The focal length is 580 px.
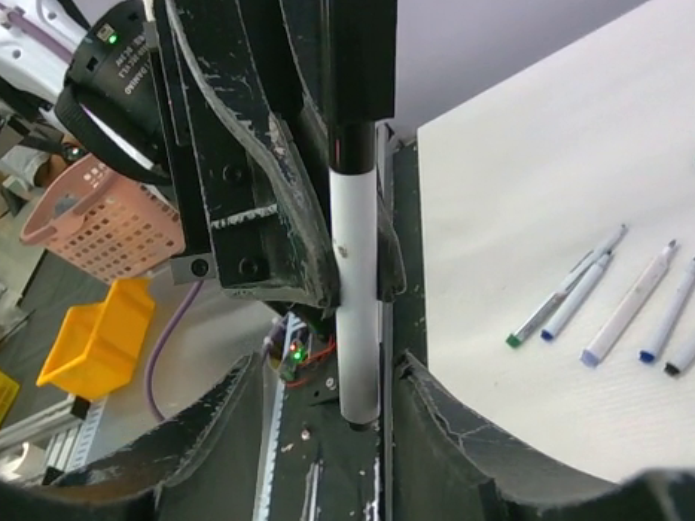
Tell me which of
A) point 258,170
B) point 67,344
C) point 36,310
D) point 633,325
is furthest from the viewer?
point 36,310

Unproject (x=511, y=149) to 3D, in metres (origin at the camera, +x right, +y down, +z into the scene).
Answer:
(0.167, -0.113, 0.604)

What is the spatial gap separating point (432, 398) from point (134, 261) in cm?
92.3

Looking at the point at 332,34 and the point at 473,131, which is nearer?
the point at 332,34

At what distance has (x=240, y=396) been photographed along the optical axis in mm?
109

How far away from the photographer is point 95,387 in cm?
79.3

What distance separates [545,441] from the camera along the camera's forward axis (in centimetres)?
39.5

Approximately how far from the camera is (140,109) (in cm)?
25.2

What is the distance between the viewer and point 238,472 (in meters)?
0.095

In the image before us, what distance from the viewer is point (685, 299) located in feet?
1.301

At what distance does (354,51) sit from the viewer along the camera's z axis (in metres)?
0.099

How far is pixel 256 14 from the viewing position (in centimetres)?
19.1

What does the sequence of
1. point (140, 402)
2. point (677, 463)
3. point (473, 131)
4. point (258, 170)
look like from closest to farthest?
1. point (258, 170)
2. point (677, 463)
3. point (473, 131)
4. point (140, 402)

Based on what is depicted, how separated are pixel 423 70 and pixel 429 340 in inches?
14.93

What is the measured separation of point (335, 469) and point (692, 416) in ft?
0.891

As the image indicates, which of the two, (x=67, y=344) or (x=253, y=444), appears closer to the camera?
(x=253, y=444)

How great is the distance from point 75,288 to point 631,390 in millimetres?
3814

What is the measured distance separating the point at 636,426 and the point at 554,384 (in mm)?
64

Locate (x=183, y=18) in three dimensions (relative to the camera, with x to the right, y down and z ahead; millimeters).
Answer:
(-48, -71, 174)

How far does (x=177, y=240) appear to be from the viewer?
2.995ft

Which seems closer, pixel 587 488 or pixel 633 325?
pixel 587 488

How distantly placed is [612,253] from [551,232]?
0.202 ft

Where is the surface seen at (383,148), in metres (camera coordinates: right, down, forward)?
(0.046, -0.144, 0.764)
